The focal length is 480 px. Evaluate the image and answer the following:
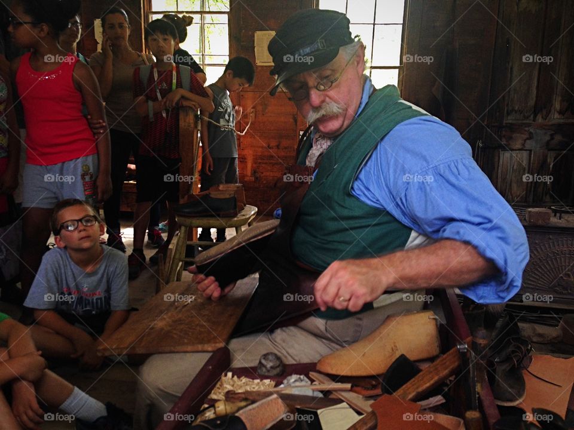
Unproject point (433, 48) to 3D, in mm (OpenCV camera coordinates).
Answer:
(1953, -2233, 6461)

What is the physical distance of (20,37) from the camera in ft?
8.93

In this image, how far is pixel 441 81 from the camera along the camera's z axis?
6371mm

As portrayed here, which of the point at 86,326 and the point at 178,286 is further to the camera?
the point at 86,326

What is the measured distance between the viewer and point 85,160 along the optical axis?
301cm

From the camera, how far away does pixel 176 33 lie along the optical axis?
4262mm

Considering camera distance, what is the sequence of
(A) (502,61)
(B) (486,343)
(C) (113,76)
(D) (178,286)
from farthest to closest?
(A) (502,61), (C) (113,76), (D) (178,286), (B) (486,343)

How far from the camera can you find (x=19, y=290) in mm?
3625

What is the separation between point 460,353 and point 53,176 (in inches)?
104

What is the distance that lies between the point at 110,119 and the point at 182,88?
3.09 feet

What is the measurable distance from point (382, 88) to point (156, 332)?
111cm

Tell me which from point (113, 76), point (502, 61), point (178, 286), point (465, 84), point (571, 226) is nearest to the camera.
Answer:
point (178, 286)

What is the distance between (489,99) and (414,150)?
4900mm

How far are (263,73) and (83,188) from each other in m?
4.51

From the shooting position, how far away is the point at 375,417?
102cm

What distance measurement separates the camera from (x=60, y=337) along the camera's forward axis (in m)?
2.64

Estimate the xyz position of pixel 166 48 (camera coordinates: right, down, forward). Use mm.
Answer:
(-1031, -1425, 4137)

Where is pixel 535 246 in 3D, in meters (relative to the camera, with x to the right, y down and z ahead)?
(1.87, 0.24, 3.64)

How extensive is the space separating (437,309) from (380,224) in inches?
19.1

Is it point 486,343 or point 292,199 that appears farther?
point 292,199

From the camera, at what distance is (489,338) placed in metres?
1.28

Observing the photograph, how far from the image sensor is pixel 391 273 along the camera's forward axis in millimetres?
1097
